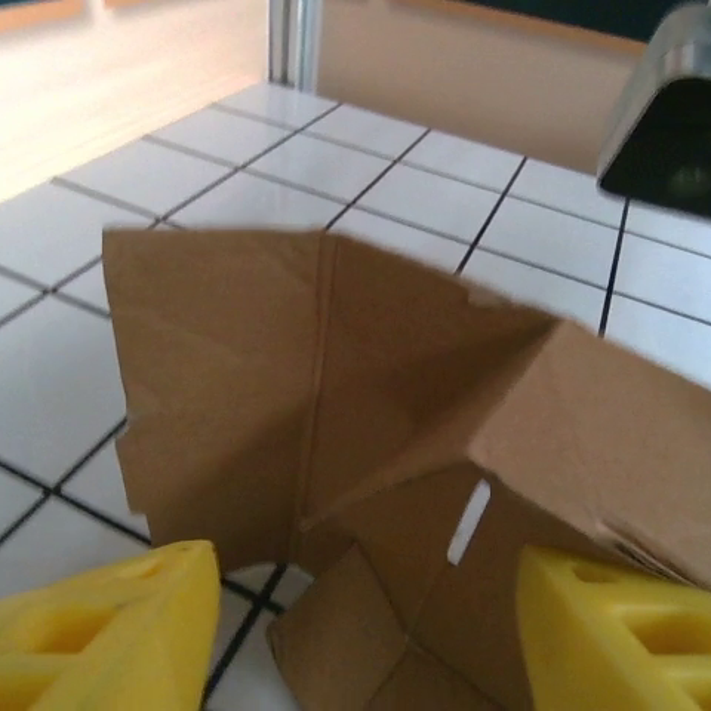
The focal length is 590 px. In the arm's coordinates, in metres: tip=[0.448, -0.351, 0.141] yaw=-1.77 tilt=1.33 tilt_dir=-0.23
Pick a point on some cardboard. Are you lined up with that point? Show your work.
Cardboard: pixel (326, 391)
Going straight down, the gripper lands: below the image
Gap right in the image ≈ -0.008 m
Gap up in the image ≈ 0.067 m
Image right, in the arm's axes = (cos(yaw), sin(yaw)) = (cos(-1.77), sin(-1.77)) = (-0.198, -0.980)
Image up, in the arm's axes = (-sin(yaw), cos(yaw)) = (0.980, -0.198)
Move = gap right * image right + gap up * image up = -0.008 * (-0.198, -0.980) + 0.067 * (0.980, -0.198) = (0.067, -0.005) m
Target = tip + move = (0.448, -0.351) + (0.067, -0.005) = (0.515, -0.356) m
Length of the move = sqrt(0.067^2 + (-0.005)^2) = 0.067 m
Lined up (within 0.02 m)? 0.067 >= 0.02, so no
